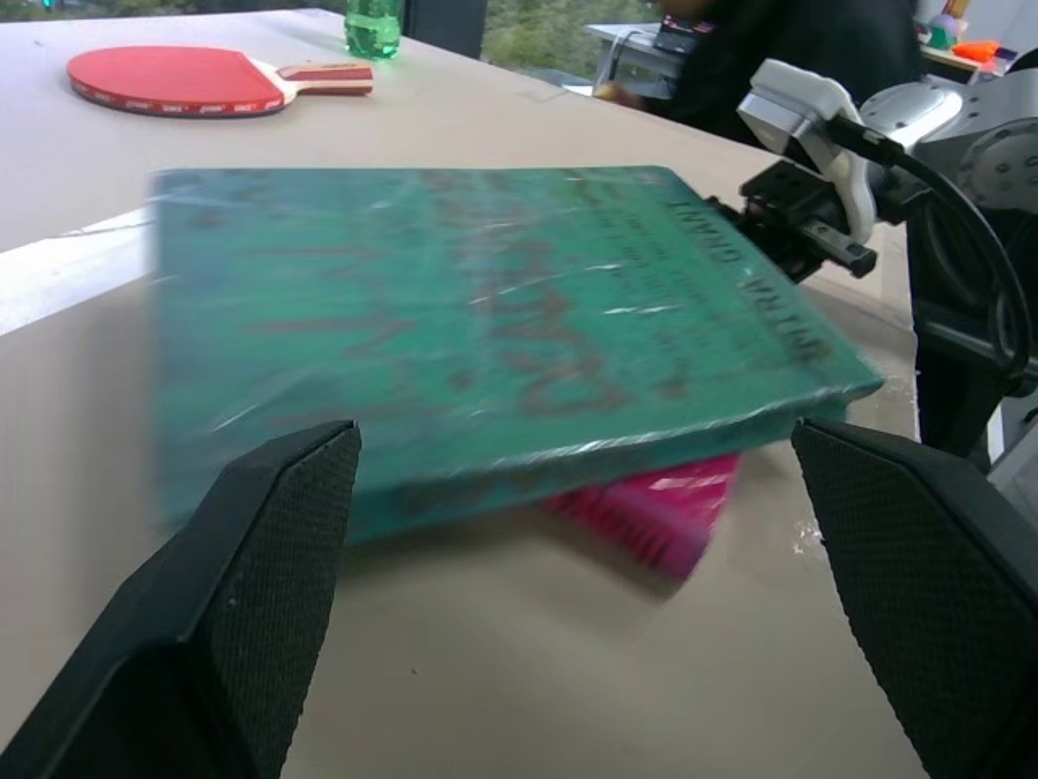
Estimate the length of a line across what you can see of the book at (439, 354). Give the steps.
True size ≈ 24.0 cm
Edges: (154, 357), (856, 352)
Apparent size = √((856 - 154)² + (357 - 352)²) = 702 px
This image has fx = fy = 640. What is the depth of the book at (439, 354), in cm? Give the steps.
Depth = focal length · true size / apparent size = 640 · 24.0 / 702 = 21.9 cm
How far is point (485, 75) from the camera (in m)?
0.71
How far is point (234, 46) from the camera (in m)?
0.64
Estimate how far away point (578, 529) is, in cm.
21.1
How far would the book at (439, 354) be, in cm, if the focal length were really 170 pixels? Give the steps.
Depth = focal length · true size / apparent size = 170 · 24.0 / 702 = 5.8 cm
